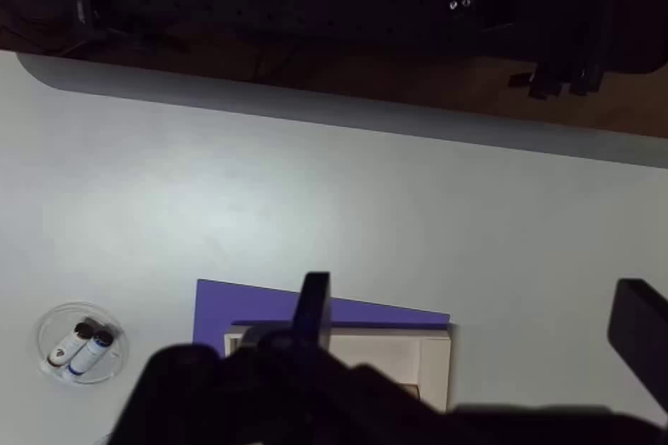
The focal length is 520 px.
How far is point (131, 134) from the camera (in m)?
0.61
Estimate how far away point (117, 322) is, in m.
0.68
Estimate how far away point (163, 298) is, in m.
0.67
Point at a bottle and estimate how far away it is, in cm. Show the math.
Pixel: (80, 334)
Edge pixels: (50, 365), (90, 325)
Size in the image = sqrt((90 - 50)^2 + (365 - 325)^2) = 57 px
True size ≈ 6.9 cm
Distance = focal length * true size / size in the image = 520 * 6.9 / 57 = 62.9 cm
